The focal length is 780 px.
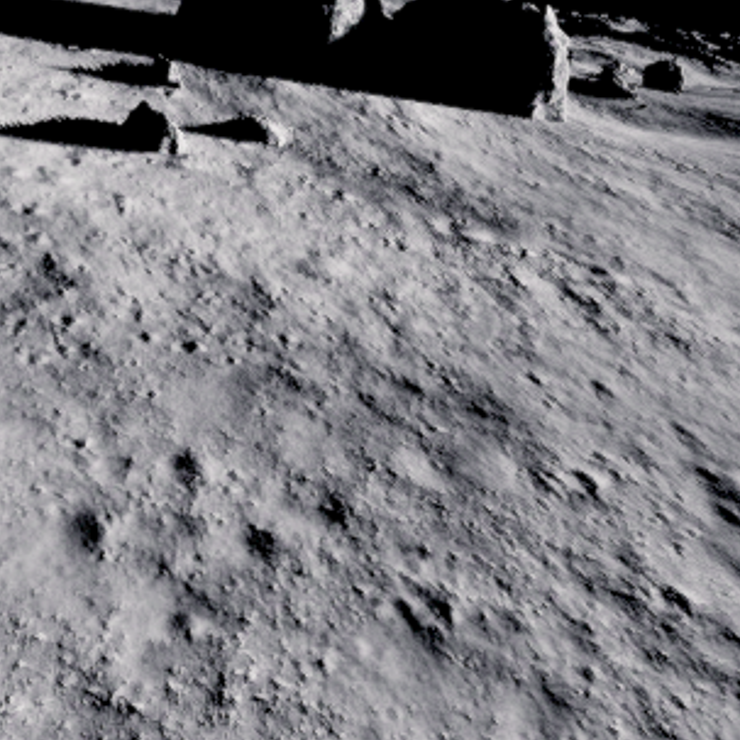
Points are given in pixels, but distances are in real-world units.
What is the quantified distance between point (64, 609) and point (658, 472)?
8933 millimetres

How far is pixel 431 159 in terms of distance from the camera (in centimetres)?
3033

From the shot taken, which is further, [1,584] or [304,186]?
[304,186]

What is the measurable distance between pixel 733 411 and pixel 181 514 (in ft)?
35.8

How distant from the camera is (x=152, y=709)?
7.98 meters

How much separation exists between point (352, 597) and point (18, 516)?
3.99 meters

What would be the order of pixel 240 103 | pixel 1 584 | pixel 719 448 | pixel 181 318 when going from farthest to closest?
pixel 240 103
pixel 181 318
pixel 719 448
pixel 1 584

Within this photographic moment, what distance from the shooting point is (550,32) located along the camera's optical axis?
40962 mm

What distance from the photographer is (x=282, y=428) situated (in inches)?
495

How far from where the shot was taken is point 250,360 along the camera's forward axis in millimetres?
14323

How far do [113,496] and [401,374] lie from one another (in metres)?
5.84

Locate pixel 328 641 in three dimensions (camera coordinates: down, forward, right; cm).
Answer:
(294, 889, -38)

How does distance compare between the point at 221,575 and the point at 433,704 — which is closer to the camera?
the point at 433,704

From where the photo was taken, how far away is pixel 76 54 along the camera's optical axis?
30.0 metres

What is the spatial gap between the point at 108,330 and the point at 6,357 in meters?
1.76

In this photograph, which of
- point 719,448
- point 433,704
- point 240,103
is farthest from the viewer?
point 240,103

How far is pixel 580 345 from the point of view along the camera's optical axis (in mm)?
17294

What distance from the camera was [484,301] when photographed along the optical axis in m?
18.9

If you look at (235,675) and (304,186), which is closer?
(235,675)

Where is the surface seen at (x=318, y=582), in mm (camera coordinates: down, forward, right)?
(2501, 9678, -529)

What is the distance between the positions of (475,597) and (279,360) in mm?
6344

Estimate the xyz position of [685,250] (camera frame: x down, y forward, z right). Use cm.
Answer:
(-416, 2539, 1091)

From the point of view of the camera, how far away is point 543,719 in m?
8.17
